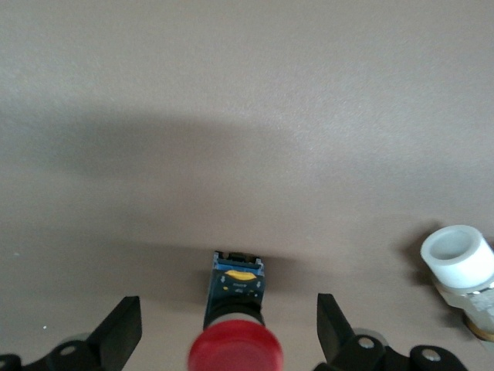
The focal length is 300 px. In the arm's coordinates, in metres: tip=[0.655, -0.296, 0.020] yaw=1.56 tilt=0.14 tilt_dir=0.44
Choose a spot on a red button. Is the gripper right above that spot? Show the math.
Red button: at (235, 357)
Spot straight below the gripper: (230, 274)
Error right in the image ≈ 0.003 m
Error up in the image ≈ 0.008 m (as if seen from straight overhead; perspective puts the point's pixel below the landing spot)
Image right, in the arm's axes = (cos(yaw), sin(yaw)) = (cos(1.56), sin(1.56)) = (0.011, 1.000)
Image up, in the arm's axes = (-sin(yaw), cos(yaw)) = (-1.000, 0.011)
Move = error right × image right + error up × image up = 0.003 × (0.011, 1.000) + 0.008 × (-1.000, 0.011) = (-0.008, 0.003) m
Goal = tip + move = (0.655, -0.296) + (-0.008, 0.003) = (0.647, -0.293) m
Length of the move = √((-0.008)² + 0.003²) = 0.009 m
Lined up (within 0.02 m)? 0.009 < 0.02, so yes
